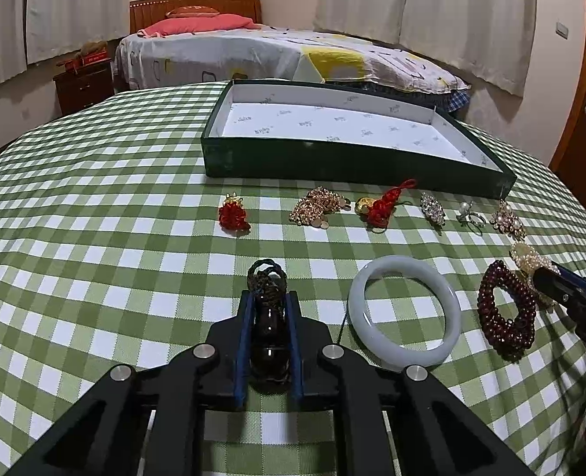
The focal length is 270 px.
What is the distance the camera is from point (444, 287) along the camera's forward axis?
0.478 feet

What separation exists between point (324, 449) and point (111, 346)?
0.359 feet

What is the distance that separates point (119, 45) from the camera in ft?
4.66

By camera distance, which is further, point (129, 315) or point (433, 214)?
point (433, 214)

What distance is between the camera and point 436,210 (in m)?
0.20

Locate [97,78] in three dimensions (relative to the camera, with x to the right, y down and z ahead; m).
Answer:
(-1.402, -1.178, 1.336)

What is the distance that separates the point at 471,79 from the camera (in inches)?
48.85

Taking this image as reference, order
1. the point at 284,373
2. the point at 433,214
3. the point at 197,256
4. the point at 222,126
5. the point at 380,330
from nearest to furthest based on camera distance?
the point at 284,373 < the point at 380,330 < the point at 197,256 < the point at 433,214 < the point at 222,126

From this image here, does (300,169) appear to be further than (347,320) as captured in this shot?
Yes

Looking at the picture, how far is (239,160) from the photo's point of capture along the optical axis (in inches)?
7.92

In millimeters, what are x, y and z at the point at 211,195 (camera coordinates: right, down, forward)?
(-60, -32, 195)

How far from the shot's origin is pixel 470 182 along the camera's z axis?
23.2 centimetres

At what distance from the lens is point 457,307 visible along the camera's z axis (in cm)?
13.5

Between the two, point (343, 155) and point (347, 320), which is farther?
point (343, 155)

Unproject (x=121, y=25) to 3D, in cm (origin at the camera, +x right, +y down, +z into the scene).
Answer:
(-133.7, -172.5, 133.5)

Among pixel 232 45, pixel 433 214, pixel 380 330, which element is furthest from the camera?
pixel 232 45

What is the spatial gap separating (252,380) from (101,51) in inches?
90.56

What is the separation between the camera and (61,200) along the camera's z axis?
174mm

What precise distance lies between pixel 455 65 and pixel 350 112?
1.54m

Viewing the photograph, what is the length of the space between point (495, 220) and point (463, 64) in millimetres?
1655

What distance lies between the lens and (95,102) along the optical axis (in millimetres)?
1445

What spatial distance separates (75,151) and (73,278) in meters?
0.21

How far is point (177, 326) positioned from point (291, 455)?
0.08 metres
